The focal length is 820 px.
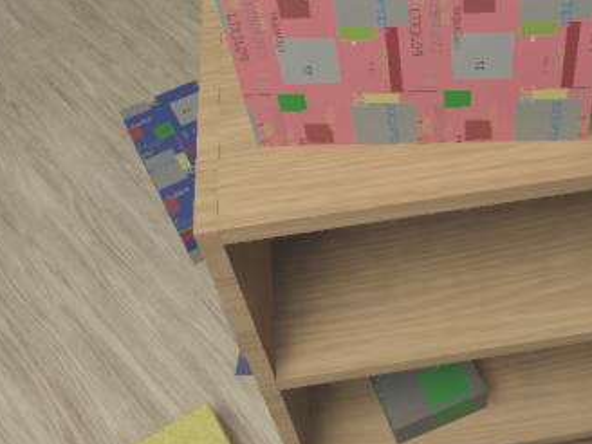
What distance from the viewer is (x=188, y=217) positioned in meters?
0.956

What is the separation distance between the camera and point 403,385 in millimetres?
637

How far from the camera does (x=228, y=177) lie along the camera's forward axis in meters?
0.419

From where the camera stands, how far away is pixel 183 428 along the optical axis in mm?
823

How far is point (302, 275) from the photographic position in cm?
56.4

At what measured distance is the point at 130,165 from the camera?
111.4cm

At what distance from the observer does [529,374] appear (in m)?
0.655

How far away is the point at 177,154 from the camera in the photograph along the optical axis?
1022 mm
